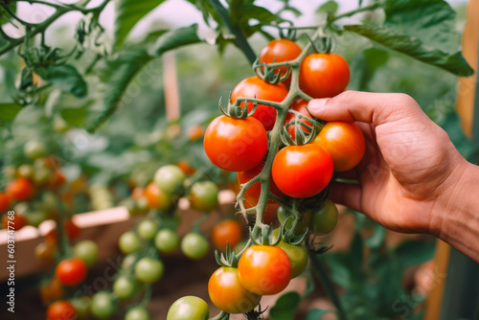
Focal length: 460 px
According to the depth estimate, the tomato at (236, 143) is 28 cm from the camera.
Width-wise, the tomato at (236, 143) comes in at 4 cm.
